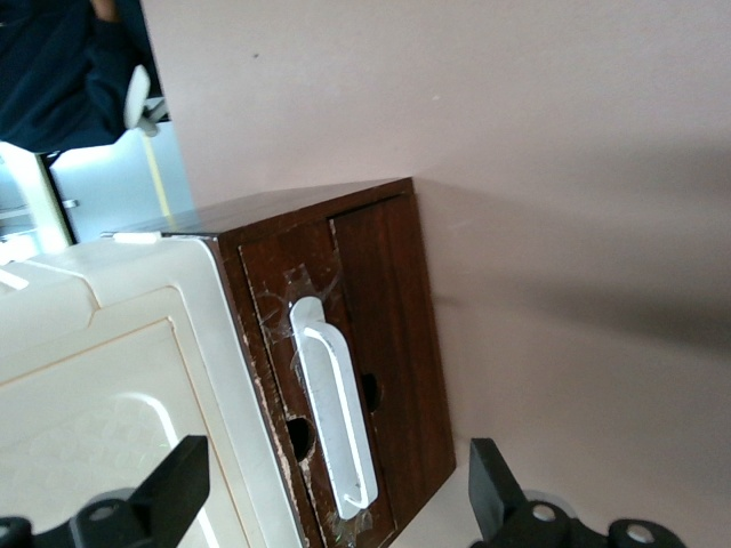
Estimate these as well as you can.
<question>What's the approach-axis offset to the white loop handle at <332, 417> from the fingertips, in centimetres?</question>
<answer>about 18.5 cm</answer>
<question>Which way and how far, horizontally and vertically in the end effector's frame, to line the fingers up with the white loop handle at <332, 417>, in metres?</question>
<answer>left 0.017 m, down 0.091 m</answer>
